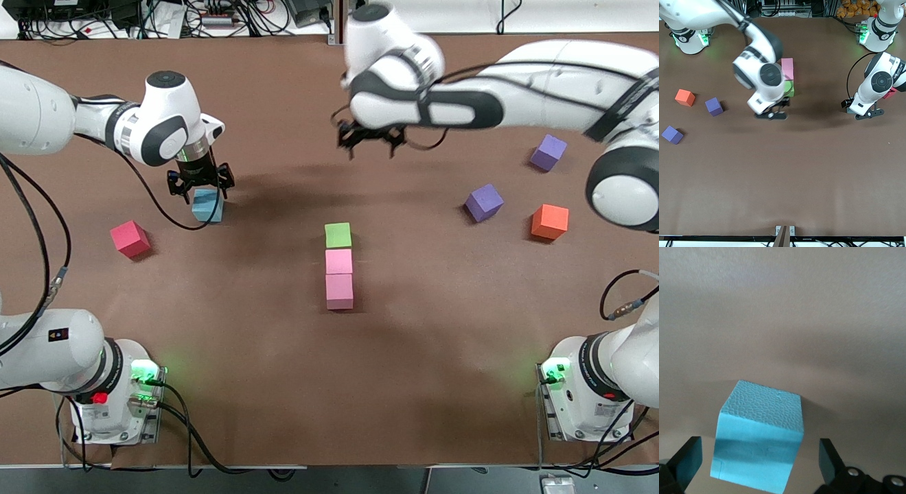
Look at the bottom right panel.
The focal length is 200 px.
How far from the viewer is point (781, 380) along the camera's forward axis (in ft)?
0.603

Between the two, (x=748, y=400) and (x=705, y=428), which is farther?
(x=705, y=428)

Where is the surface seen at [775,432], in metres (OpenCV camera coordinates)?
(-0.005, 0.042, 0.133)

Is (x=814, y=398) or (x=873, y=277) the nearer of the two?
(x=873, y=277)

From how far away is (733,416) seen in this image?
131 mm

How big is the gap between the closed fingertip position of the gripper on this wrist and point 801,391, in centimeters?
6.1

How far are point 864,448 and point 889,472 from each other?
4.1 cm

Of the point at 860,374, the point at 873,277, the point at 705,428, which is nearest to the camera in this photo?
the point at 873,277

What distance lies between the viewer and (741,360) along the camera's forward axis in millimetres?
179

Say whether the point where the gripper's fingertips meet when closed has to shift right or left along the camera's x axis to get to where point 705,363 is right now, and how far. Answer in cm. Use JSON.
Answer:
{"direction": "left", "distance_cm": 5.4}

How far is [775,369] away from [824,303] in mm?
69

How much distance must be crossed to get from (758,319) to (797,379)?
0.063 meters

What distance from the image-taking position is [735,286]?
0.159 m

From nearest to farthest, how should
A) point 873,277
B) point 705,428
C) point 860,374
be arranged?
1. point 873,277
2. point 860,374
3. point 705,428

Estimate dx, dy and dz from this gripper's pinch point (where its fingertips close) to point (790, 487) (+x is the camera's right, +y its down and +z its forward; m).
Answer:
(0.027, 0.070, 0.063)

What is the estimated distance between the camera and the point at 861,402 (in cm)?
18.7

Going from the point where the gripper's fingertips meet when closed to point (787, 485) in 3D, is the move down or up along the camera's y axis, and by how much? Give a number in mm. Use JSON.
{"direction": "down", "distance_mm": 68}

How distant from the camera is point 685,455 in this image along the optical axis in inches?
4.71

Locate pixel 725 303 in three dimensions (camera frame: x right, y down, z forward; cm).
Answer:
(-4.7, -5.5, 16.3)

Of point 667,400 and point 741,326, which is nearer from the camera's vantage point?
point 741,326

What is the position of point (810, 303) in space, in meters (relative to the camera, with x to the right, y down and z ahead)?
(0.022, -0.053, 0.161)

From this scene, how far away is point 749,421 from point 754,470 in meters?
0.041

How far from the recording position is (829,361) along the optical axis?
0.576 feet

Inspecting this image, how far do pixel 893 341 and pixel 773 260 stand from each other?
11.6 cm

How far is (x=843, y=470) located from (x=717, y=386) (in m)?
0.130

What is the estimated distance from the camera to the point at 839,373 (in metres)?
0.179

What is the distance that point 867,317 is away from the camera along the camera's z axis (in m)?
0.162
